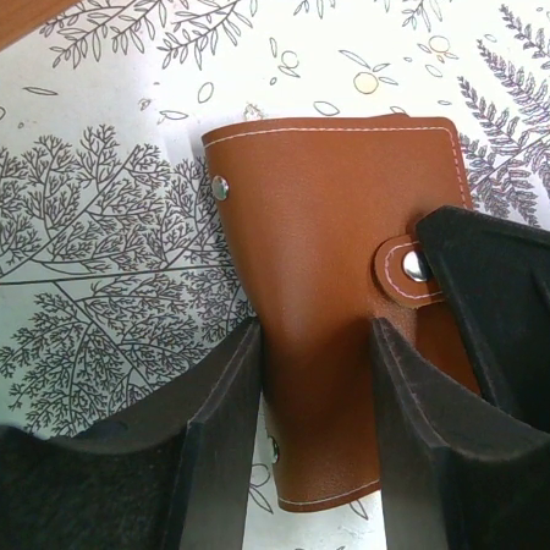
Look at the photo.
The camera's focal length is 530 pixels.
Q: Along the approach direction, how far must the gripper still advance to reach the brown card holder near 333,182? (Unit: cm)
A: 3.0
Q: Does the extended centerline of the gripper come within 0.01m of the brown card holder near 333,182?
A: no
